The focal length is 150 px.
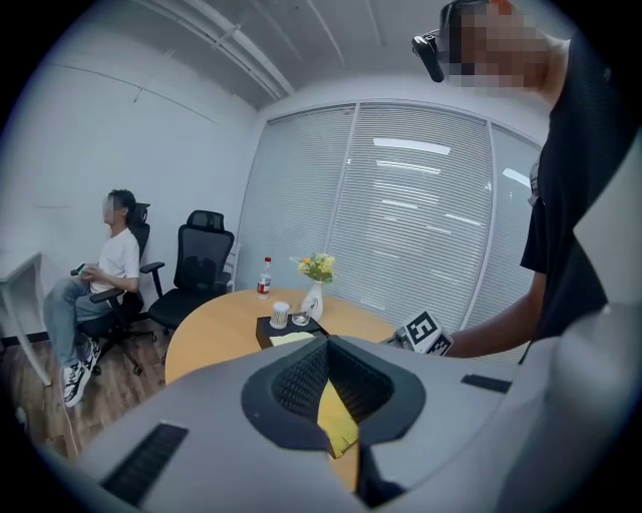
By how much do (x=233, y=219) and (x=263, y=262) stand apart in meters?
0.635

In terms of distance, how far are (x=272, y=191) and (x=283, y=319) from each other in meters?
1.287

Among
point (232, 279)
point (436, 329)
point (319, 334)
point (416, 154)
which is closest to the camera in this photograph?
point (436, 329)

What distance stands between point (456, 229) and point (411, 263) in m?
0.372

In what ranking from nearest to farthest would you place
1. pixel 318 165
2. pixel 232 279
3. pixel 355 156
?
pixel 355 156 < pixel 318 165 < pixel 232 279

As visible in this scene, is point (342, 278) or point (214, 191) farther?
point (214, 191)

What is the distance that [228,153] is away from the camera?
1.283 metres

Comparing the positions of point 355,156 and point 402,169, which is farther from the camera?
point 355,156

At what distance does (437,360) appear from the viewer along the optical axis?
0.057 metres

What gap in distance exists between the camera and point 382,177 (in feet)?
3.119

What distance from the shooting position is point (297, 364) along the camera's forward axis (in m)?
0.067

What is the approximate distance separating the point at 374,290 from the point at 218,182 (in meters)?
1.807

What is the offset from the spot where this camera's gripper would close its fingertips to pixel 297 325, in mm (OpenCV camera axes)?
(-98, 184, 393)

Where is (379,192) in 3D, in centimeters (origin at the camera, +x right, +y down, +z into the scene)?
(39.2, -45.2, 96.6)

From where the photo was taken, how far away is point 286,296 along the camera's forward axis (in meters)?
0.883

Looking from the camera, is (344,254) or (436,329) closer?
(436,329)

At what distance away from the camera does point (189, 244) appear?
3.498 ft

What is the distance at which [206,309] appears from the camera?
1.744 feet

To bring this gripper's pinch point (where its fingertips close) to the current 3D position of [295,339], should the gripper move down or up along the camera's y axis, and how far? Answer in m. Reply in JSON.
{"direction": "down", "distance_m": 0.191}

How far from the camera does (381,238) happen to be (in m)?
0.979

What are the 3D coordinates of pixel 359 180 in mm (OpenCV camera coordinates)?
(266, -564, 1018)

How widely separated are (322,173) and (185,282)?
1.506m

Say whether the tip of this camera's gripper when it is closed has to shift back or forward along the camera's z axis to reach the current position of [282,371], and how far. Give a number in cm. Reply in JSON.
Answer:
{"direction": "back", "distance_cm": 5.2}

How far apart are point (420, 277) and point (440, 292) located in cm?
17.2

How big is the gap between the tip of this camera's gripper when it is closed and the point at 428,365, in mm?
70

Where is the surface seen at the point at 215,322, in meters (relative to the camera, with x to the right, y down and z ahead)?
(-0.410, 0.245, 0.479)

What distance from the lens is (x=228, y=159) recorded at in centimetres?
130.7
